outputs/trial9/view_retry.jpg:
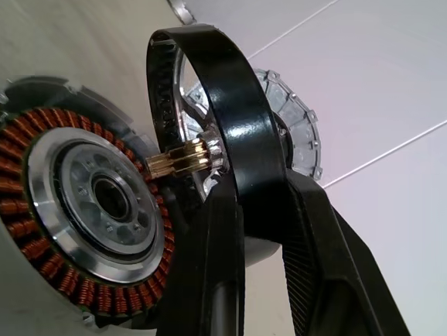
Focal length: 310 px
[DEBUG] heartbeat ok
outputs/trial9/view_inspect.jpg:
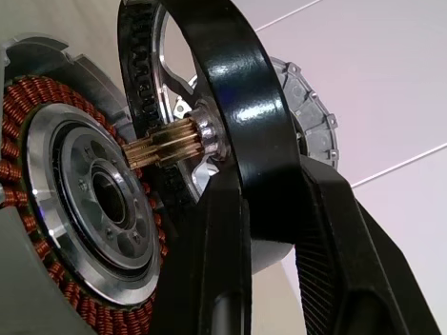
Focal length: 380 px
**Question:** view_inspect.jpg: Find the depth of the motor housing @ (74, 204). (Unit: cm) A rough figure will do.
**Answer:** 10

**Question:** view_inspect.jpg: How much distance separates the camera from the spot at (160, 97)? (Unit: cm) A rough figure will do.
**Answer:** 16

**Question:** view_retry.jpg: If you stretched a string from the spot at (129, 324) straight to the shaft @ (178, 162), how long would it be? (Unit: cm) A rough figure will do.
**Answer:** 6

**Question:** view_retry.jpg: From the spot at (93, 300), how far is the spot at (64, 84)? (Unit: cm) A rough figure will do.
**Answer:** 9

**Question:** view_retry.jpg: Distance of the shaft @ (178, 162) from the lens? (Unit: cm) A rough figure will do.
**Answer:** 13

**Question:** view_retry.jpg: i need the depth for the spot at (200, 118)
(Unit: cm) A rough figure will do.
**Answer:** 16

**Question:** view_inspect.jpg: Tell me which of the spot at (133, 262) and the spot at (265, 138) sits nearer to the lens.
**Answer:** spot at (265, 138)

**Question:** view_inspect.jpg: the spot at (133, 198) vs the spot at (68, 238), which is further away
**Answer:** spot at (133, 198)

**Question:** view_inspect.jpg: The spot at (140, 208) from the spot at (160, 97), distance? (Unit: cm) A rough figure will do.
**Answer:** 5

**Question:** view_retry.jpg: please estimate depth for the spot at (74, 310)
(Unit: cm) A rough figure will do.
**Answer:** 9

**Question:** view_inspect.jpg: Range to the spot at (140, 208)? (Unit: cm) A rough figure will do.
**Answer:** 13

